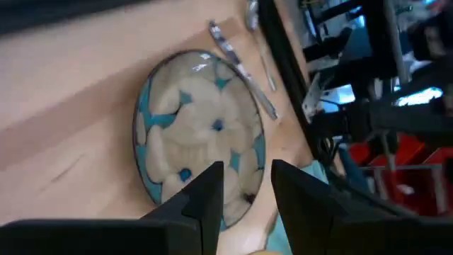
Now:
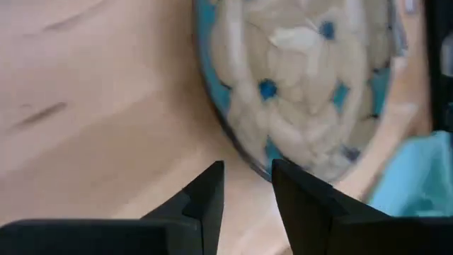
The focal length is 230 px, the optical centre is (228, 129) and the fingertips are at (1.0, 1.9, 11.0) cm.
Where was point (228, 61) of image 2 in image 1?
[157, 165]
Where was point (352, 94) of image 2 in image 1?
[241, 158]
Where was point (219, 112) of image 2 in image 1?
[155, 202]
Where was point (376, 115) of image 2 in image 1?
[261, 167]
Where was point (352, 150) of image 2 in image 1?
[249, 195]
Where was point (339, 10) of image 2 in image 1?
[223, 112]
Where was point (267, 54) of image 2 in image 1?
[181, 152]
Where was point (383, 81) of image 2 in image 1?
[262, 143]
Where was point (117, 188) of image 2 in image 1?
out of view
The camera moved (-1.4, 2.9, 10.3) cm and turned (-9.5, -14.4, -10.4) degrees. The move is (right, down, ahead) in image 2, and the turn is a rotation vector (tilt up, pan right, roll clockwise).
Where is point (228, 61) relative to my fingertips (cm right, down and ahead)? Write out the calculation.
Match in image 1: (157, 165)
Lens distortion: small
Without the rotation = (157, 165) rotated by (9.5, 14.4, 10.4) degrees = (215, 118)
Shift in y = 118 - 61 = 57 px
Pixels from centre = 118 - 129 = -11 px
Depth = (focal length * move down - pixels from centre * move ahead) / shift = (230 * 2.9 - (-11) * 10.3) / 57 = (667 - (-113.3)) / 57 = 780.3 / 57 = 13.7 cm
Right of the camera = (x - centre x) * depth / focal length = (228 - 228) * 13.7 / 230 = 0.0 cm
Down from the camera = (y - centre y) * depth / focal length = (61 - 129) * 13.7 / 230 = -4.1 cm
Offset = (right, down, depth) - fingertips = (0.0, -4.1, 13.7) - (1.0, 1.9, 11.0) = (-1.0, -6.0, 2.7) cm
Between the fingers? no
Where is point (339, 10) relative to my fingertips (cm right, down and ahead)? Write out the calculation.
Match in image 1: (223, 112)
Lens distortion: small
Without the rotation = (223, 112) rotated by (9.5, 14.4, 10.4) degrees = (289, 77)
Shift in y = 77 - 10 = 67 px
Pixels from centre = 77 - 129 = -52 px
Depth = (focal length * move down - pixels from centre * move ahead) / shift = (230 * 2.9 - (-52) * 10.3) / 67 = (667 - (-535.6)) / 67 = 1202.6 / 67 = 17.9 cm
Right of the camera ≈ 8.7 cm
Down from the camera ≈ -9.4 cm
Offset = (right, down, depth) - fingertips = (8.7, -9.4, 17.9) - (1.0, 1.9, 11.0) = (7.7, -11.3, 6.9) cm
Between the fingers? no
